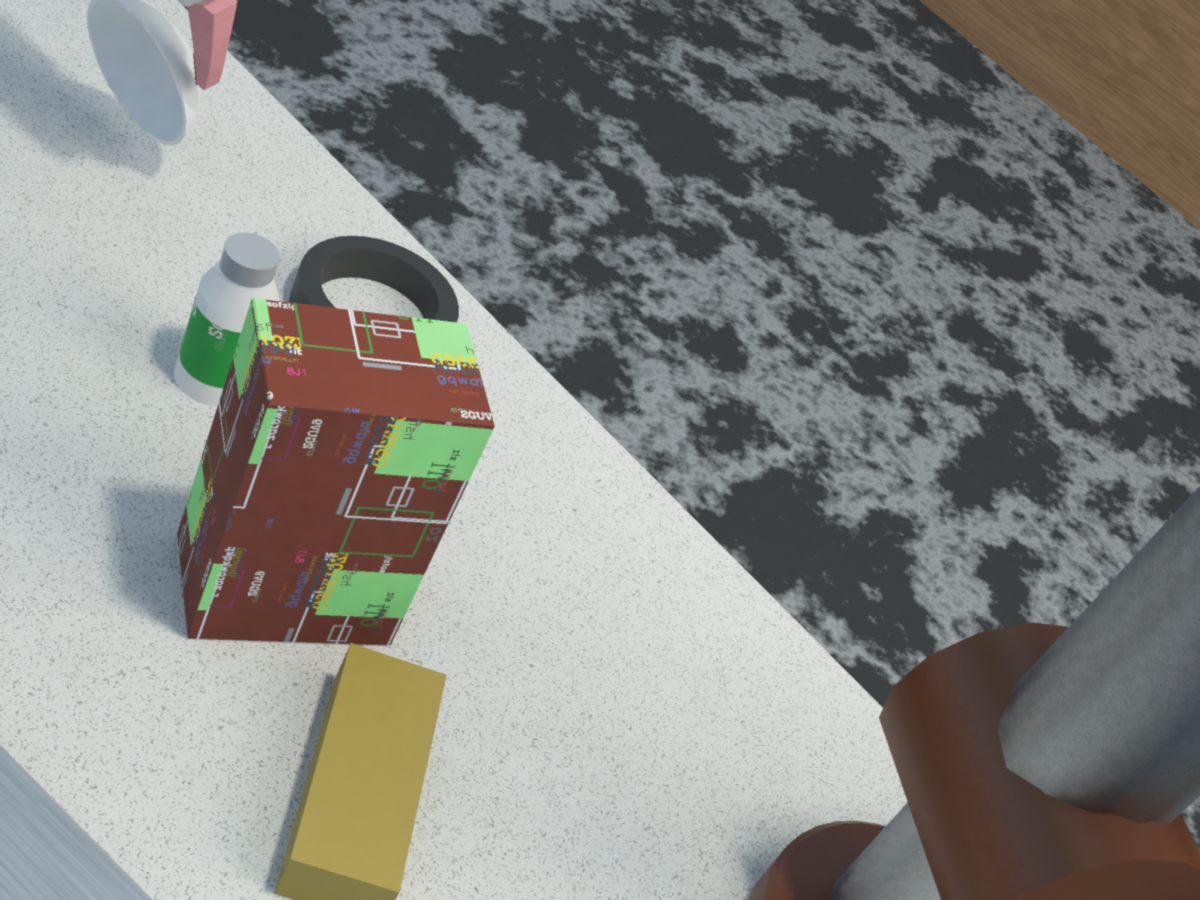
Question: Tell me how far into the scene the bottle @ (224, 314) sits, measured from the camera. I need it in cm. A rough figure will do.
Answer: 90

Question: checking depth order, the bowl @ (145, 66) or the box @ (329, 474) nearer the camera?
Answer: box

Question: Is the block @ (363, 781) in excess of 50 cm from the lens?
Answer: yep

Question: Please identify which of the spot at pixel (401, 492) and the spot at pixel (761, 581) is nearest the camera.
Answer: spot at pixel (401, 492)

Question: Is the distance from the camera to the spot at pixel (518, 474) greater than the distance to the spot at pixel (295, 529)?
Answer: yep

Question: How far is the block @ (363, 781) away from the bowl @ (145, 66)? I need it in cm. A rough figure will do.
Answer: 52

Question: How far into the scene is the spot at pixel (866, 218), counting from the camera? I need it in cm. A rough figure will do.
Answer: 284

